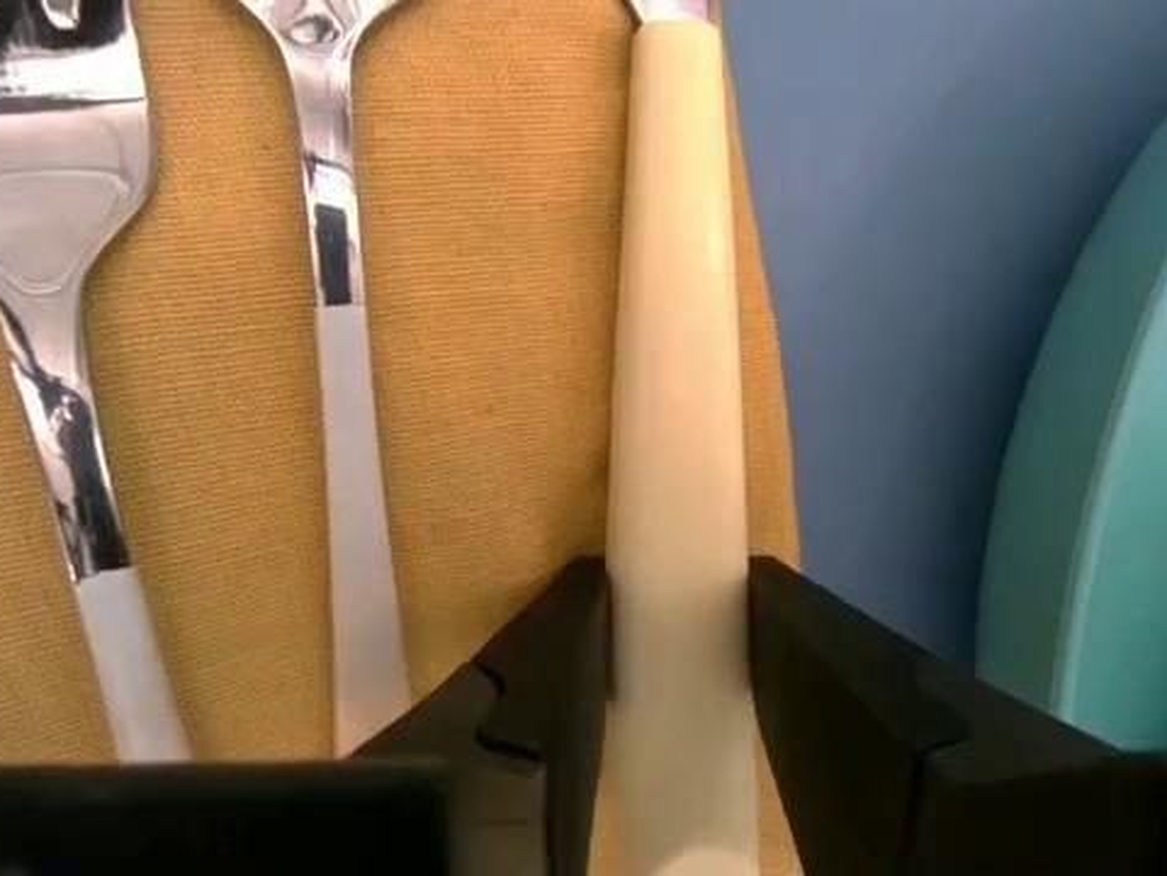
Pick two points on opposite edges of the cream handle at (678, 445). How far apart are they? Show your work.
Real size ≈ 1.6 cm
Endpoints: (612, 447), (743, 444)
Size in pixels = √((743 − 612)² + (447 − 444)²) = 131 px
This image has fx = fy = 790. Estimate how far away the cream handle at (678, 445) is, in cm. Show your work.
Distance from the camera = focal length × real size ÷ size in pixels = 790 × 1.6 ÷ 131 = 9.6 cm
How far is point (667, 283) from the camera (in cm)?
9.6
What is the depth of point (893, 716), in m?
0.06
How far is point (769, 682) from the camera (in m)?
0.09
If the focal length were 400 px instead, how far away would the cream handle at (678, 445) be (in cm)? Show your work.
Distance from the camera = focal length × real size ÷ size in pixels = 400 × 1.6 ÷ 131 = 4.9 cm
